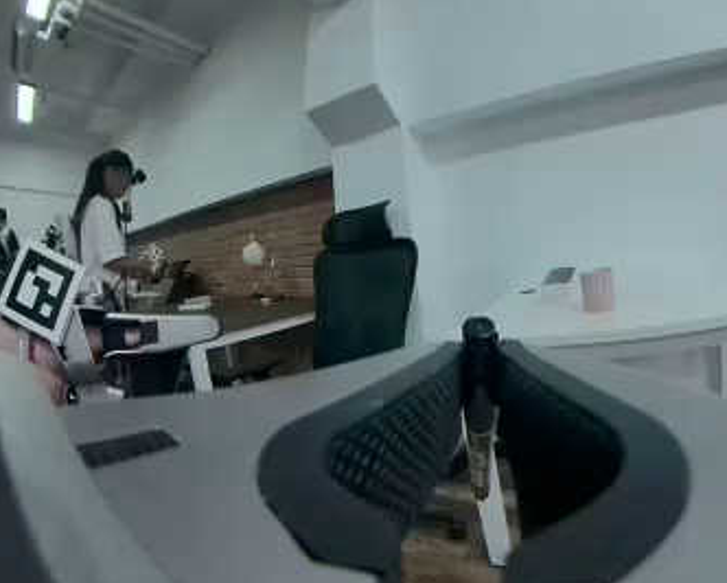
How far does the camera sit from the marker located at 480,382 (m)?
0.112 m
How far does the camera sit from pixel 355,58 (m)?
1.204 m
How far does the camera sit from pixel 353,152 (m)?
1.457 m
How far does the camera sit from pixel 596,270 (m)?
0.678 m
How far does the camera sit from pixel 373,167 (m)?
1.394 m
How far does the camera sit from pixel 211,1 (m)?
2.300 m
